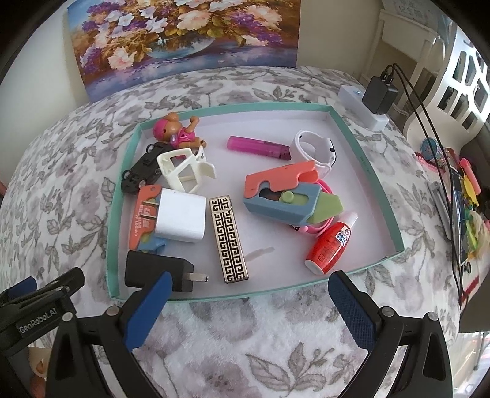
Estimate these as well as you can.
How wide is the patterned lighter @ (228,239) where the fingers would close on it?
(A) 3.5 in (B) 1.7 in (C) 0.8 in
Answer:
C
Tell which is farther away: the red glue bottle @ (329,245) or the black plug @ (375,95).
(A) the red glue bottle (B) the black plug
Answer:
B
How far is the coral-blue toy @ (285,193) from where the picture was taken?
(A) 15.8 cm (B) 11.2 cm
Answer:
A
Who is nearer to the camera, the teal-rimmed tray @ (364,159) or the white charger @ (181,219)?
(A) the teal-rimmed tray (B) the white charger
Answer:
B
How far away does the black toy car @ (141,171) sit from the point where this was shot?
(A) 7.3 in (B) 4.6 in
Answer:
A
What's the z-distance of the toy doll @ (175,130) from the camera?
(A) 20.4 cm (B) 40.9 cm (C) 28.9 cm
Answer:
A
